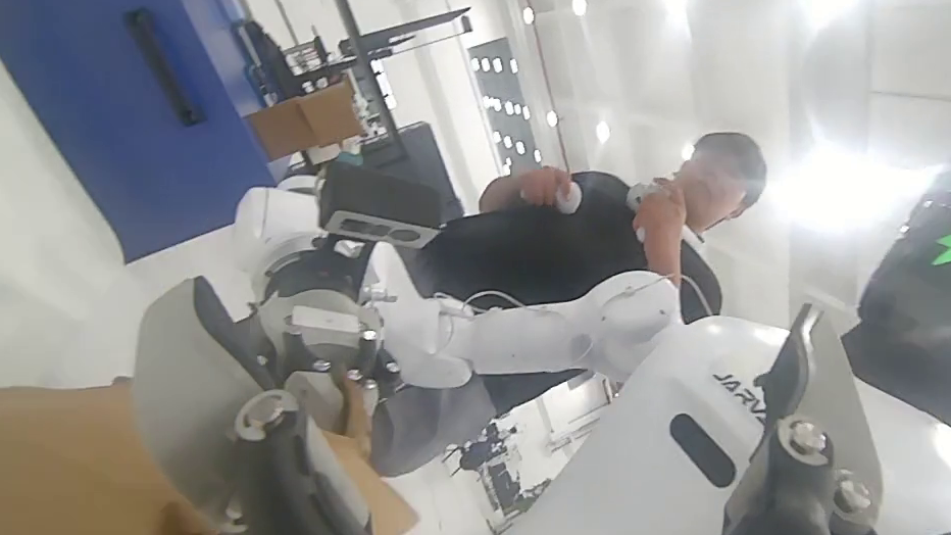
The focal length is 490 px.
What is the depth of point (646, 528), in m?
0.38
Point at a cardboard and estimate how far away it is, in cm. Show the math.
Location: (324, 116)
Edge pixels: (298, 97), (315, 147)
Span in pixels = √((315 - 298)² + (147 - 97)²) = 53 px
Physical span ≈ 8.5 cm
Distance from the camera = focal length · physical span / span in pixels = 490 · 8.5 / 53 = 78.6 cm
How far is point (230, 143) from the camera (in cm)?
64.0
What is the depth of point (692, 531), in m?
0.36
